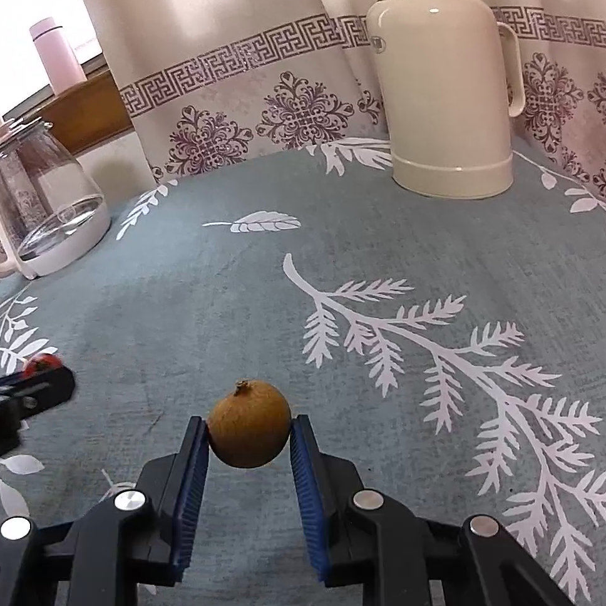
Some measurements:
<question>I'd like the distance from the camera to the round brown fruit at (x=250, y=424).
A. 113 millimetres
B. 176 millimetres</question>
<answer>A</answer>
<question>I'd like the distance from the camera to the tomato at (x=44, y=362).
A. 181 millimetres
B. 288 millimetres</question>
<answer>A</answer>
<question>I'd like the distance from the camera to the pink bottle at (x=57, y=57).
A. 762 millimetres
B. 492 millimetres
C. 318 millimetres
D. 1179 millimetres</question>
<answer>B</answer>
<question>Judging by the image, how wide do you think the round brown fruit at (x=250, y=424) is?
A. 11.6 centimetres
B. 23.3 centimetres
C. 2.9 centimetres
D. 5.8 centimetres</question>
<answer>C</answer>
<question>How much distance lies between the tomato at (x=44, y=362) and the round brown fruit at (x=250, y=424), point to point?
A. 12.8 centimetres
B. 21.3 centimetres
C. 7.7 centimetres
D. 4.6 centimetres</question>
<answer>A</answer>
